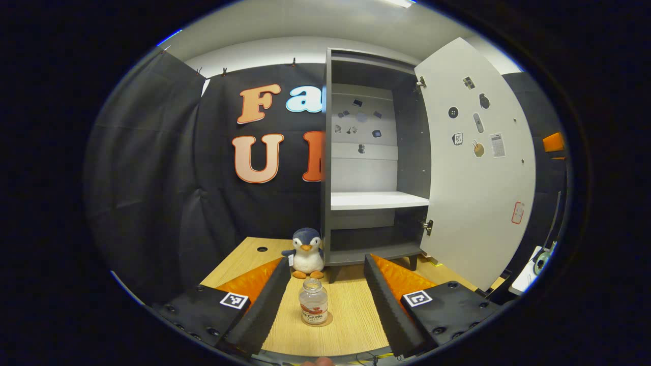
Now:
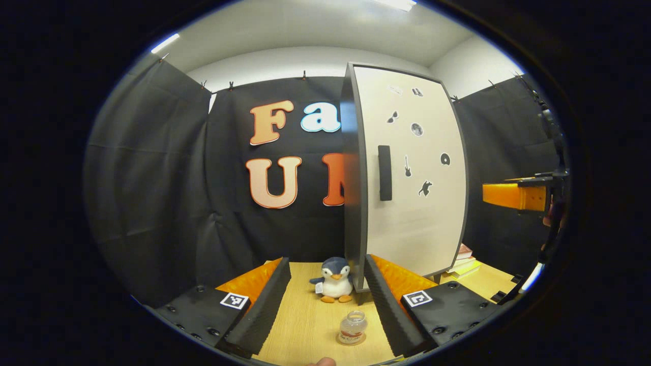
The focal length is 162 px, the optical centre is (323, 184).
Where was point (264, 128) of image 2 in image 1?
[251, 109]
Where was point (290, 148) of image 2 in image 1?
[274, 127]
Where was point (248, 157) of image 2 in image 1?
[234, 135]
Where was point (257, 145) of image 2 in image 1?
[244, 124]
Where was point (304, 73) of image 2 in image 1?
[294, 60]
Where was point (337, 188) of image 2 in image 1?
[317, 164]
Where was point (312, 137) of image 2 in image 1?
[296, 117]
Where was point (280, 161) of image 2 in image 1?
[264, 138]
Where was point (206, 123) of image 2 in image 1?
[198, 105]
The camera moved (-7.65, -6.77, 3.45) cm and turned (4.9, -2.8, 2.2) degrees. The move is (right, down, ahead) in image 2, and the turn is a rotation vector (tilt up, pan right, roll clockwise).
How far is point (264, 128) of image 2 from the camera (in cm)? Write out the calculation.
Same point in image 1: (251, 109)
Lens distortion: too large to triangulate
Estimated depth ≈ 93.6 cm
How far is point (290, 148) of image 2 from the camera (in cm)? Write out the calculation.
Same point in image 1: (274, 127)
Lens distortion: too large to triangulate
Estimated depth ≈ 92.8 cm
